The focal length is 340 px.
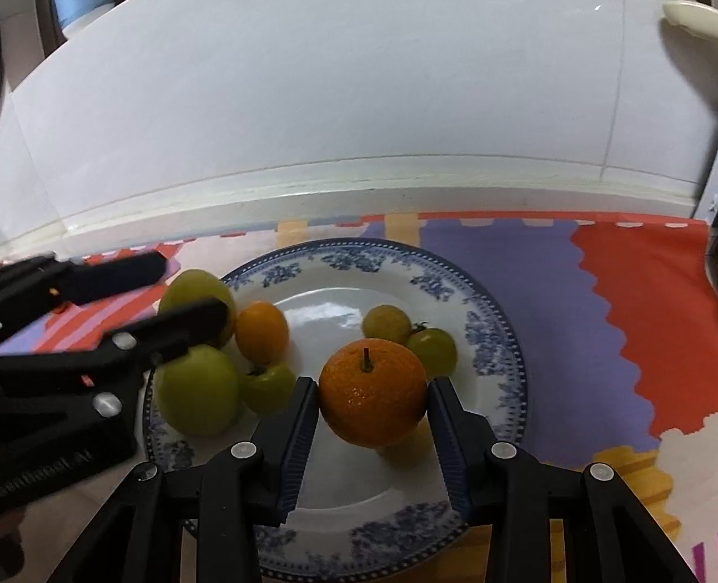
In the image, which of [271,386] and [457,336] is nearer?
[271,386]

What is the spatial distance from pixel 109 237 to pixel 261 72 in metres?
0.241

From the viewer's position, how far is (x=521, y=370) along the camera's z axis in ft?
0.516

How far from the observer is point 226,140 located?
0.787 feet

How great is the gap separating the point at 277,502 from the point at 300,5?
254 millimetres

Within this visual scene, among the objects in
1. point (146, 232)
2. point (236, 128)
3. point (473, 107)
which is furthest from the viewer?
point (146, 232)

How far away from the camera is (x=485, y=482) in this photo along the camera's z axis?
67 mm

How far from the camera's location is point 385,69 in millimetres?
196

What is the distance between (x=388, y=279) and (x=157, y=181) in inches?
9.12

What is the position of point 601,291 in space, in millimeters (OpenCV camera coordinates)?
(173, 0, 201)

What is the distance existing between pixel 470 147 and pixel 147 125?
26.5 cm

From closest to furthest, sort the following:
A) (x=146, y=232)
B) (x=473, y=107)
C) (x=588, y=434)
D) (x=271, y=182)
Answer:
(x=588, y=434), (x=473, y=107), (x=271, y=182), (x=146, y=232)

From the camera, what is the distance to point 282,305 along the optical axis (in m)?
0.224

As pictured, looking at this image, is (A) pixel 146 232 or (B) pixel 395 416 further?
(A) pixel 146 232

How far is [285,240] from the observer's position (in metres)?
0.264

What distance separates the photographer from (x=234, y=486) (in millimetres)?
62

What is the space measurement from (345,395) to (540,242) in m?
0.203

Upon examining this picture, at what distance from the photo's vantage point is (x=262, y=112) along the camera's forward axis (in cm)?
22.2

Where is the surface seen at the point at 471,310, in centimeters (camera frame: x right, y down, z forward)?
(6.6, 1.1, 19.2)

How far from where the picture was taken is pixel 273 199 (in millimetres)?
259

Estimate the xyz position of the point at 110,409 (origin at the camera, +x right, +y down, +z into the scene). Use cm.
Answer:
(-6.1, 2.8, 6.4)

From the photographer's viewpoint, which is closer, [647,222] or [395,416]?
[395,416]

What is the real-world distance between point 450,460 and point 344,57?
0.233 meters
